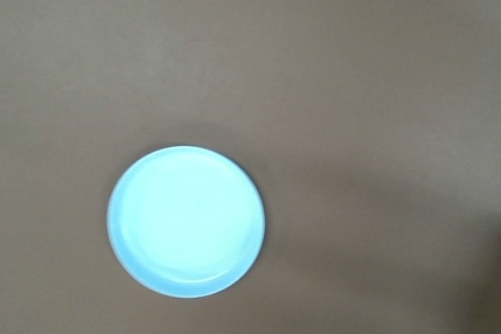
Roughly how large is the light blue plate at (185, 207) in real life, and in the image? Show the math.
Physical size ≈ 18.9 cm
Opposite edges: (108, 221), (264, 221)
Size in pixels = 264 − 108 = 156 px
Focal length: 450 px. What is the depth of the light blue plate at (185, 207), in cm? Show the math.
Depth = focal length × physical size / size in pixels = 450 × 18.9 / 156 = 54.5 cm
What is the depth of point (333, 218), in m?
0.558
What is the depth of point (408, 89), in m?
0.530
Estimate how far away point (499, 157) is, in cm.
54.2
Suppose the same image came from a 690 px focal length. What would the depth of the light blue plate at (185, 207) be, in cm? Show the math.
Depth = focal length × physical size / size in pixels = 690 × 18.9 / 156 = 83.6 cm
